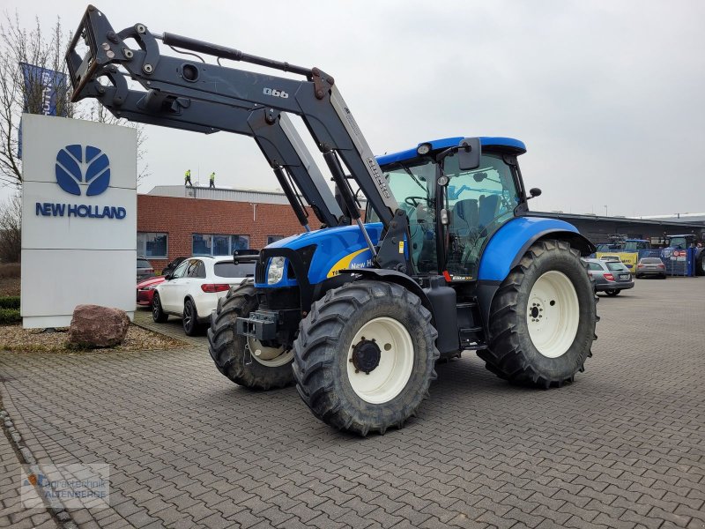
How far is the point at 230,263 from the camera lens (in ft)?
36.1

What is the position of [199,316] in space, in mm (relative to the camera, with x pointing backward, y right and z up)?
(-10555, -3016, -1034)

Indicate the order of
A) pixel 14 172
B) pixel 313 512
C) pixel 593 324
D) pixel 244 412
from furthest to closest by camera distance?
pixel 14 172, pixel 593 324, pixel 244 412, pixel 313 512

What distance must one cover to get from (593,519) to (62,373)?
22.9 ft

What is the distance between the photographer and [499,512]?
3199mm

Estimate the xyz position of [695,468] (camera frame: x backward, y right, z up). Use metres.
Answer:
(-3.80, 2.44, -1.45)

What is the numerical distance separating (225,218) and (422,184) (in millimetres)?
25840

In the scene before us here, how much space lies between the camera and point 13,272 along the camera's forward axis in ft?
77.5

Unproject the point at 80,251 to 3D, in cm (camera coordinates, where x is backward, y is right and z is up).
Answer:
(-1119, -568, 27)

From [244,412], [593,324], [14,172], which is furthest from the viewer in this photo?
[14,172]

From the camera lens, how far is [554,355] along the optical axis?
249 inches

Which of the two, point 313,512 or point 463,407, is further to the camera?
point 463,407

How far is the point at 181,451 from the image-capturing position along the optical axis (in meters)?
4.34

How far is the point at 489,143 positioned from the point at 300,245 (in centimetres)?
263

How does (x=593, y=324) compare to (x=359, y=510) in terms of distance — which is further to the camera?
(x=593, y=324)

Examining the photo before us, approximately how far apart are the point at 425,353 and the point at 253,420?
1.76m

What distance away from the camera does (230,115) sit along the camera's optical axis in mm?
5645

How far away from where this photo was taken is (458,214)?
6098mm

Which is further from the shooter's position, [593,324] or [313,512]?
[593,324]

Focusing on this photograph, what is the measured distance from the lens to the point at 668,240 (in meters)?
39.2

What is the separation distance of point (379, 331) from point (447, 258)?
1.47 m

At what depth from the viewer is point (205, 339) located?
10289 mm

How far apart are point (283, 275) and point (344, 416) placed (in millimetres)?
1619
